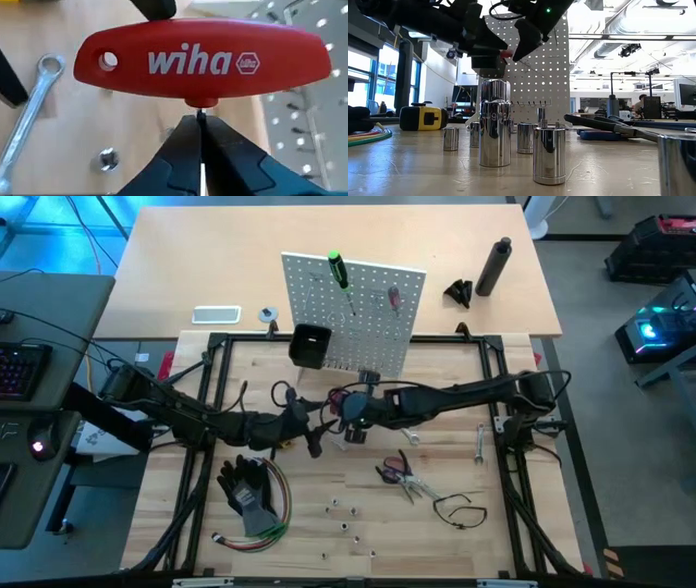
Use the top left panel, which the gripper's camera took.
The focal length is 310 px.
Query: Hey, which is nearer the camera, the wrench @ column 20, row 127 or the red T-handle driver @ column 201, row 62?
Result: red T-handle driver
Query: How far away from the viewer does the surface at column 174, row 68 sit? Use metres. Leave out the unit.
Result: 0.089
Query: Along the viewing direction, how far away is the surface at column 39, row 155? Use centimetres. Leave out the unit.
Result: 24.1
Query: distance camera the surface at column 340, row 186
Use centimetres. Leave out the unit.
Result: 26.4
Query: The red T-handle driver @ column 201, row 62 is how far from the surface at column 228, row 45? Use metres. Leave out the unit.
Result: 0.009
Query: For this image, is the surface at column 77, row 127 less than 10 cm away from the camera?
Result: No
